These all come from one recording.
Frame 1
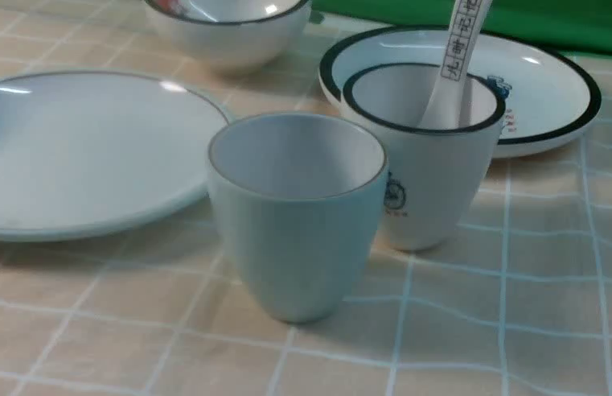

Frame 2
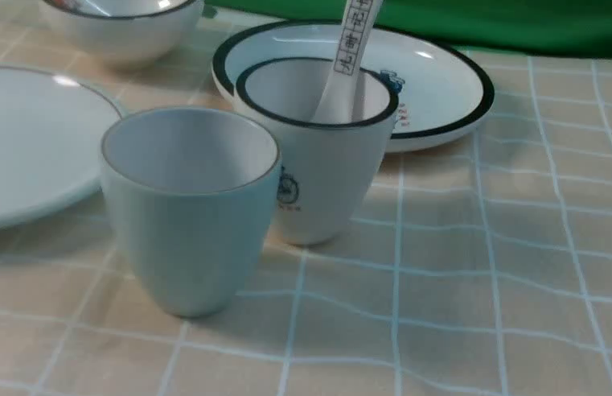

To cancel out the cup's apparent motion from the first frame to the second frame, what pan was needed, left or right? Left
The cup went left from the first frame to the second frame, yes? Yes
